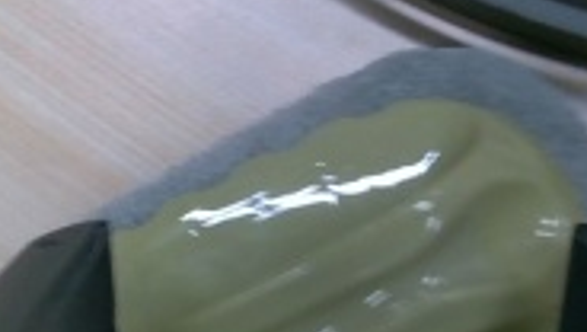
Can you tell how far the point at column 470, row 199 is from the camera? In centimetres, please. It's about 10.2 cm away.
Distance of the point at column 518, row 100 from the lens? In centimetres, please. It's 11.9 cm away.
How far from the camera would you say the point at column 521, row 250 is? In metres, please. 0.102 m from the camera.
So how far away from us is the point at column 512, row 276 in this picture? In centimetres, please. About 10.1 cm from the camera.
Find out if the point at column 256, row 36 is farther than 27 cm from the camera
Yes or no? no
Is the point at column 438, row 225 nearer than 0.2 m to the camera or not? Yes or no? yes
